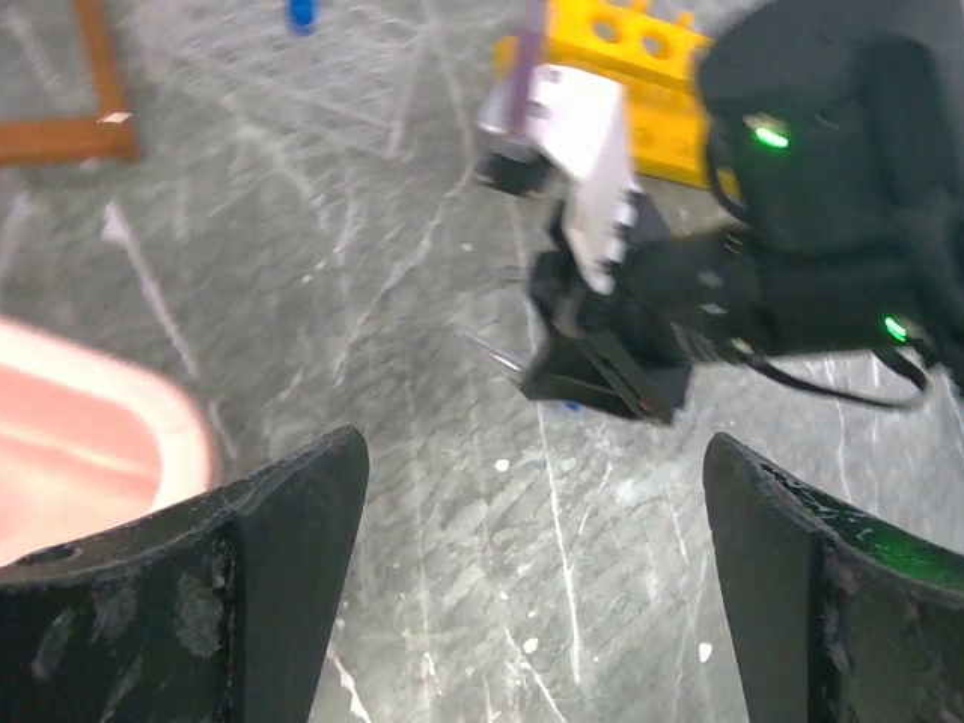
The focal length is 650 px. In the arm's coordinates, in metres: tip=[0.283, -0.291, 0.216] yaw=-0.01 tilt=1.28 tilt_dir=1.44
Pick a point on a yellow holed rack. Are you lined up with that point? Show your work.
Yellow holed rack: at (603, 38)
Spot straight below the gripper: (387, 531)
Error right in the image ≈ 0.074 m
Error up in the image ≈ 0.262 m
Image right, in the arm's axes = (cos(yaw), sin(yaw)) = (cos(-0.01), sin(-0.01)) = (1.000, -0.010)
Image up, in the arm's axes = (-sin(yaw), cos(yaw)) = (0.010, 1.000)
Move = error right × image right + error up × image up = 0.074 × (1.000, -0.010) + 0.262 × (0.010, 1.000) = (0.077, 0.261) m
Goal = tip + move = (0.283, -0.291) + (0.077, 0.261) = (0.360, -0.030) m
Length of the move = √(0.077² + 0.261²) = 0.272 m
Lined up (within 0.02 m)? 0.272 ≥ 0.02, so no
